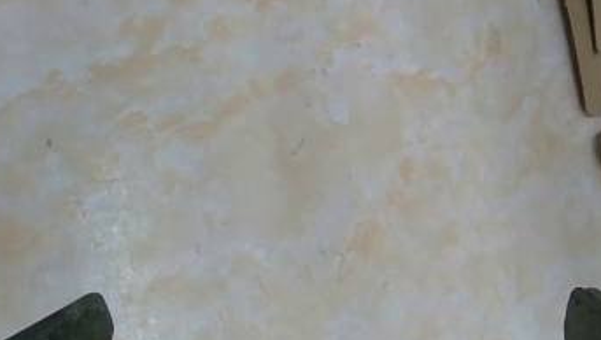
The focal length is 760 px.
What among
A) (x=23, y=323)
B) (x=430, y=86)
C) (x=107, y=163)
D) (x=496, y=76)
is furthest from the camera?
(x=496, y=76)

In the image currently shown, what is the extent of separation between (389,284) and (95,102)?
18.1 centimetres

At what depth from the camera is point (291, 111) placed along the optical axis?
0.370 m

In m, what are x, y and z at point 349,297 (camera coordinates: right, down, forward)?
(0.025, 0.065, 0.384)

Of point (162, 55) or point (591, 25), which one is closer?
point (162, 55)

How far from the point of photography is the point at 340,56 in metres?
0.390

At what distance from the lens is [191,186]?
33.5cm

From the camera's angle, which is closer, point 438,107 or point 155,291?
point 155,291

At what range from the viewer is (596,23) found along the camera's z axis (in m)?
0.514

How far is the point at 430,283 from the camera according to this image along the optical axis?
0.419 meters

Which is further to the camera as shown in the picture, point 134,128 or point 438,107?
point 438,107

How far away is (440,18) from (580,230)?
0.606 ft

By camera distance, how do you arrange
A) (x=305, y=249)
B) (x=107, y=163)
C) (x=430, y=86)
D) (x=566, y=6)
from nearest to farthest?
(x=107, y=163) < (x=305, y=249) < (x=430, y=86) < (x=566, y=6)

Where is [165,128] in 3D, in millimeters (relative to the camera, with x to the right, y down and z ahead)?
(-57, -17, 330)

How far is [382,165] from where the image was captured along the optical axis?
1.321ft

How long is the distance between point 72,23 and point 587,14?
35.7cm

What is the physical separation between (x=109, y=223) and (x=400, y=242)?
164 mm

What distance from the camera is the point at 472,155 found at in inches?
17.57

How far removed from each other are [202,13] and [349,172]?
0.356 ft

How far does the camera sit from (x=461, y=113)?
44.3 centimetres

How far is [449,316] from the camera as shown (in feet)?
1.401

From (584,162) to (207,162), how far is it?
0.297 metres

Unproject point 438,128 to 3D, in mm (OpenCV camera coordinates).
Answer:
(79, -23, 431)
